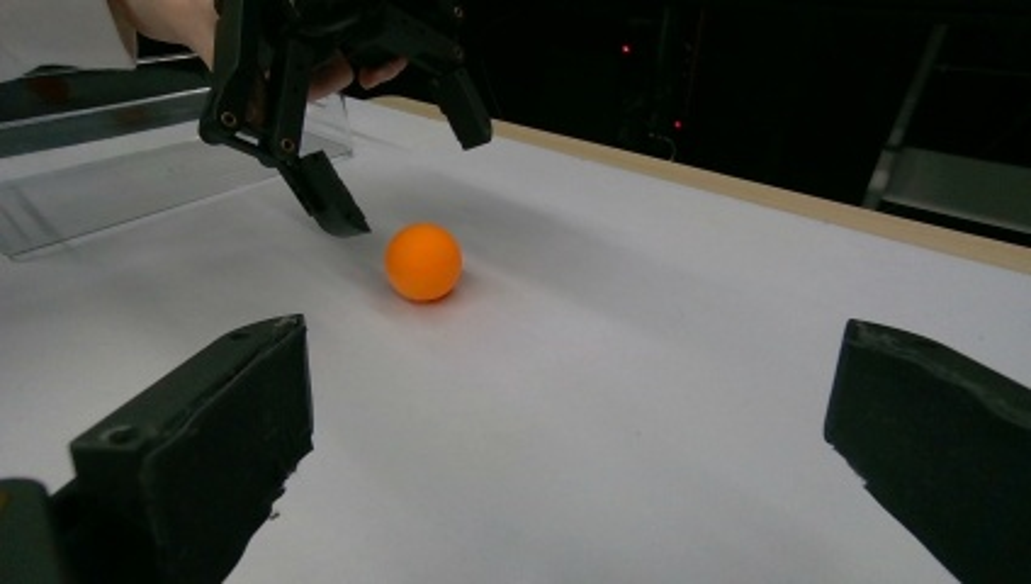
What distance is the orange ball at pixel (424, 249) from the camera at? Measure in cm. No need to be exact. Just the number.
26

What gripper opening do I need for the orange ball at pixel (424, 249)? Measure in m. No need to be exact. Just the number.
0.04

